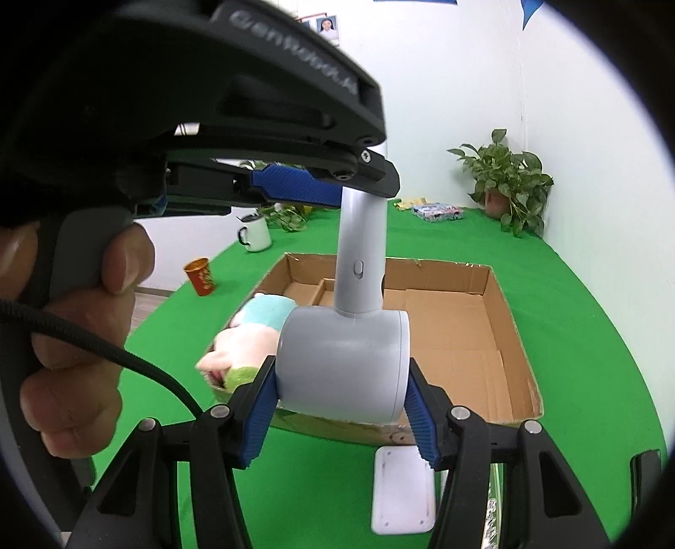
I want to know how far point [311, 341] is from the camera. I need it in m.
approx. 0.112 metres
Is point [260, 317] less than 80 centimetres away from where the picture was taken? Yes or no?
yes
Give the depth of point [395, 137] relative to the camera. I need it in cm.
approx. 106.0 centimetres
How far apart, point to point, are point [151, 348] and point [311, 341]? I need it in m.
approx. 0.552 metres
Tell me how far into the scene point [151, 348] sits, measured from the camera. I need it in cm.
approx. 46.7 centimetres
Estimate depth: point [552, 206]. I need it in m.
approx. 0.712 metres
